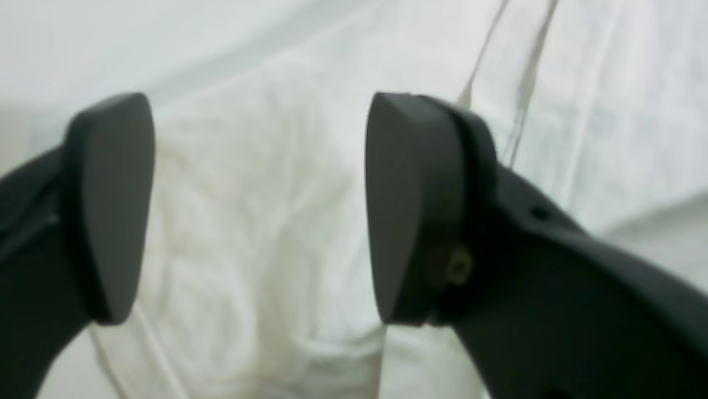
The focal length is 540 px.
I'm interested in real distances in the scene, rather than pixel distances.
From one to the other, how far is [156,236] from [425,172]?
0.18 meters

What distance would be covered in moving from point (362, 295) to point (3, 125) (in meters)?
0.18

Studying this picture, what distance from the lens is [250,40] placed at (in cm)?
22.9

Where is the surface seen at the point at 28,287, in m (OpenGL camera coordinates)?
(-0.048, -0.013, -0.074)

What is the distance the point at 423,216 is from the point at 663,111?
201 mm

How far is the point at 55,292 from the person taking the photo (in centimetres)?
8.1

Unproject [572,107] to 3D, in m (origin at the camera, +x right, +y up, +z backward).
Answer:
(0.091, 0.040, -0.243)

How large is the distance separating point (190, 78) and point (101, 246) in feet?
0.52

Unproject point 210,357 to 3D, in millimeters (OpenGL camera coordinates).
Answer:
(-66, -72, -243)

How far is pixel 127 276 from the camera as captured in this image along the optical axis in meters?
0.10

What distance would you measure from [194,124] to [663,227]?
203 mm

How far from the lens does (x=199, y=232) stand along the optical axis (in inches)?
9.17

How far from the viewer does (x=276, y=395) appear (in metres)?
0.25

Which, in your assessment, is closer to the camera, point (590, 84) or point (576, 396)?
point (576, 396)

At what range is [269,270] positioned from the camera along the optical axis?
23.7 cm

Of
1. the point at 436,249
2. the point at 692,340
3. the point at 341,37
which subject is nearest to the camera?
the point at 692,340

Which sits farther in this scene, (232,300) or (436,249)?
(232,300)

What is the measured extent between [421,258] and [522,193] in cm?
1.9

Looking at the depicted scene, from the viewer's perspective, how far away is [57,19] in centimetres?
22.5

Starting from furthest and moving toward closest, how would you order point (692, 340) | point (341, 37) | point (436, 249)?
point (341, 37) > point (436, 249) > point (692, 340)

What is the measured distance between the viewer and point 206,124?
0.735 ft

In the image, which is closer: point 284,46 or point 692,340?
point 692,340

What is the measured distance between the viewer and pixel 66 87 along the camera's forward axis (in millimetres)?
229
